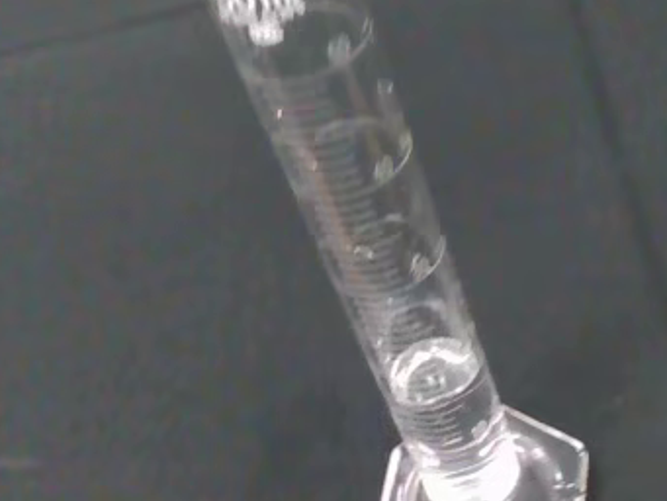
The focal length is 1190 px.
measured depth of pixel [233, 175]: 46.9 cm
nearer item, pixel [28, 351] vs pixel [409, 478]: Pixel [409, 478]
pixel [120, 355] camera distance: 41.4 cm
pixel [462, 488] camera range: 30.4 cm
camera depth of pixel [484, 425]: 29.3 cm
